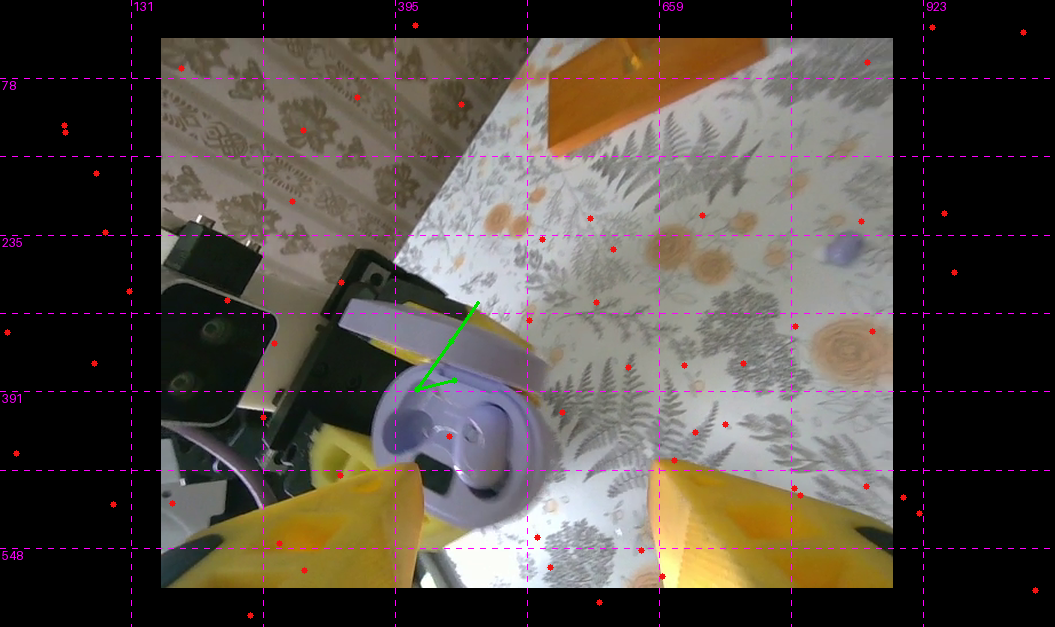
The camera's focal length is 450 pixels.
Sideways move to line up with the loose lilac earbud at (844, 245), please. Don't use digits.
Right: twenty centimetres.
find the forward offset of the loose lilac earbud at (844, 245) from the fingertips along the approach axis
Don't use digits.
Twenty centimetres.
